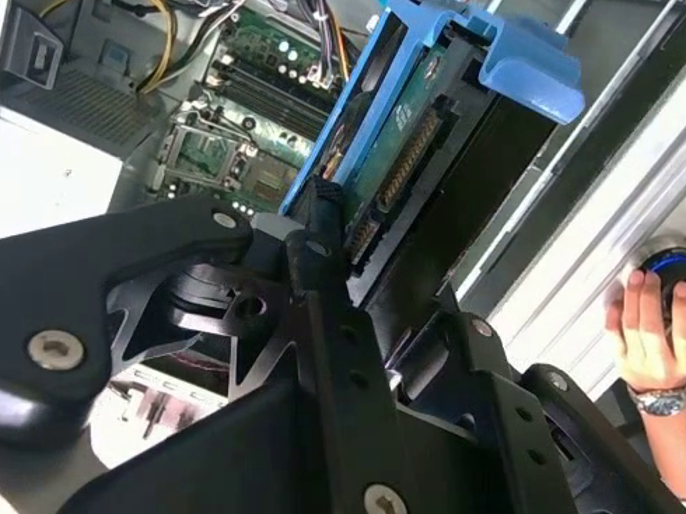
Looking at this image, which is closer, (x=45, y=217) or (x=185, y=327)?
(x=185, y=327)

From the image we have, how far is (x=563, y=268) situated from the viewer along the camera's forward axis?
56.6 centimetres

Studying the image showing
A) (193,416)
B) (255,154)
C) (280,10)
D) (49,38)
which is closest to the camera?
(49,38)

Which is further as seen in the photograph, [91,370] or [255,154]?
[255,154]

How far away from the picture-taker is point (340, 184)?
163 mm

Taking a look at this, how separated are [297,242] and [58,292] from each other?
52 mm

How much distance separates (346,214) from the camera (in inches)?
5.76

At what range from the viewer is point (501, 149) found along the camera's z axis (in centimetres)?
11.3

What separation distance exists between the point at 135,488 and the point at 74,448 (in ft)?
0.040

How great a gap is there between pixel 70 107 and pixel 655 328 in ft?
1.713

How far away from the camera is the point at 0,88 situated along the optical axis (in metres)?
0.326

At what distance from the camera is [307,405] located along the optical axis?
0.255 ft

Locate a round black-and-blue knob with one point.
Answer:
(674, 271)

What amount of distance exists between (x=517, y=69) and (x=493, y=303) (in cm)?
28.7

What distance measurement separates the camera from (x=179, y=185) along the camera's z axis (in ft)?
1.635

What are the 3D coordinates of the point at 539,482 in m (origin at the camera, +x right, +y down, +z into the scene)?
(0.028, 0.032, 0.079)

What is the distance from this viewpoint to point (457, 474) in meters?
0.082

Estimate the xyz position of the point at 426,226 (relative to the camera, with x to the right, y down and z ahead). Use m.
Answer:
(0.018, -0.007, 0.124)
